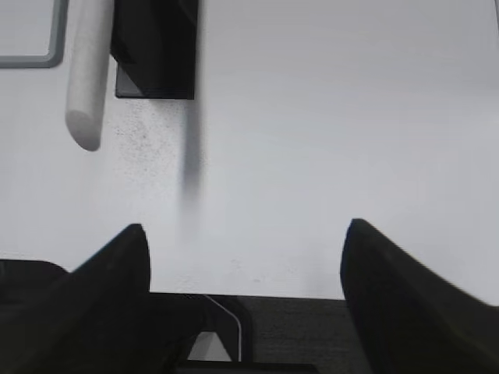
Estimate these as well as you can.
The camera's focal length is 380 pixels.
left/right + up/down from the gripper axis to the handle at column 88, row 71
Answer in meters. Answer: 0.094 to the left; 0.032 up
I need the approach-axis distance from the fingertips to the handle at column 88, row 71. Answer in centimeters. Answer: 14.2
